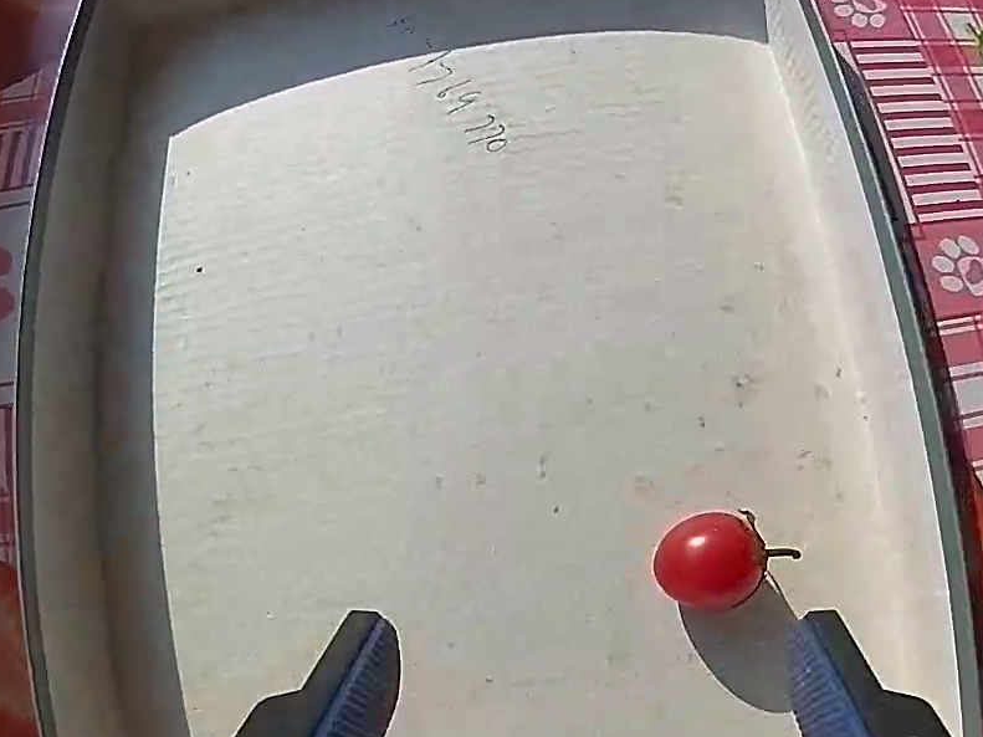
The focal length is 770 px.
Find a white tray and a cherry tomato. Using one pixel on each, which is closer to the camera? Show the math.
White tray: at (464, 235), depth: about 18.8 cm
Cherry tomato: at (706, 561), depth: about 15.7 cm
Depths: 15.7 < 18.8
Closer to the camera: cherry tomato
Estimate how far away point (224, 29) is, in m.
0.201
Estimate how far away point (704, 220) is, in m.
0.191
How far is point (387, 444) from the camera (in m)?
0.179
